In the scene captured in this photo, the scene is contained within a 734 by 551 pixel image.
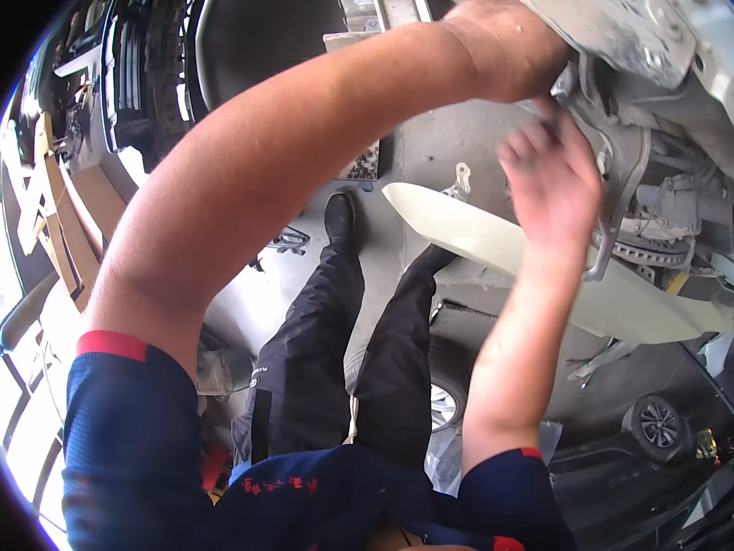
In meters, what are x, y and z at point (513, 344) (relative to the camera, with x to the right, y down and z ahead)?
(0.150, 0.071, 0.255)

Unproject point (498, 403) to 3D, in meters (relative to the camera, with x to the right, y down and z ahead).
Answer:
(0.140, 0.140, 0.258)

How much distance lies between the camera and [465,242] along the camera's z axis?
0.71 m

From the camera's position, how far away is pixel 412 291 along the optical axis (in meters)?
0.88

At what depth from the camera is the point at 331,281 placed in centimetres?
81.6

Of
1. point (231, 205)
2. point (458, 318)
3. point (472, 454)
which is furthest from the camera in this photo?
point (458, 318)

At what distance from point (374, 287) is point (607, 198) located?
0.96 m

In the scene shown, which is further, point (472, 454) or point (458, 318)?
point (458, 318)

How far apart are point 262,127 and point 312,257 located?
1034mm

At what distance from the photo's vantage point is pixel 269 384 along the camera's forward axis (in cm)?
49.1

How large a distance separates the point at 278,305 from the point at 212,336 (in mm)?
484

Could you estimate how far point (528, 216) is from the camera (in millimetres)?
223

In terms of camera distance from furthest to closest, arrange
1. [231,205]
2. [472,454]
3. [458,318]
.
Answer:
[458,318] > [472,454] > [231,205]

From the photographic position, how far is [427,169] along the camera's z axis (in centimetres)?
89.0

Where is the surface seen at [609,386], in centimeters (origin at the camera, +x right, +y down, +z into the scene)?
(171.8, 80.3, 133.4)

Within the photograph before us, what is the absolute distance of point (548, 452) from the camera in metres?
1.14

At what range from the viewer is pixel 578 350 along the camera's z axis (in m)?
1.08

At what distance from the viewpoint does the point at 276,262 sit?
4.133ft

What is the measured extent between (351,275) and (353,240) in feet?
0.57

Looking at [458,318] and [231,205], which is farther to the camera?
[458,318]

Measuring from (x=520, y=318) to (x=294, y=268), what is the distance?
1.09 m

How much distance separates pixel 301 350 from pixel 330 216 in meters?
0.55
